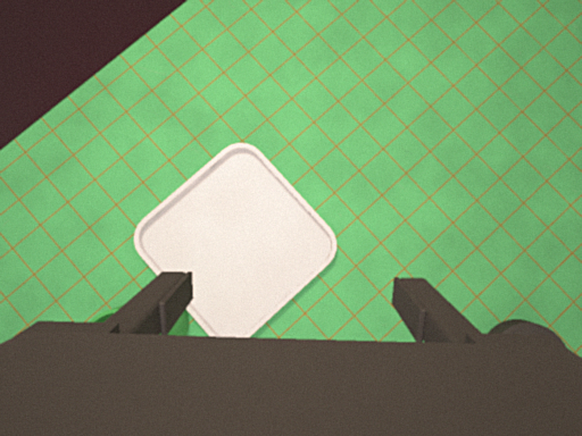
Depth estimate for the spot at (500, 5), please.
About 0.389 metres
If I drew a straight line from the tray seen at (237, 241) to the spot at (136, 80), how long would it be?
About 0.230 metres
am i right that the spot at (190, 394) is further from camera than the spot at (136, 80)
No
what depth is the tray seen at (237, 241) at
About 0.355 metres
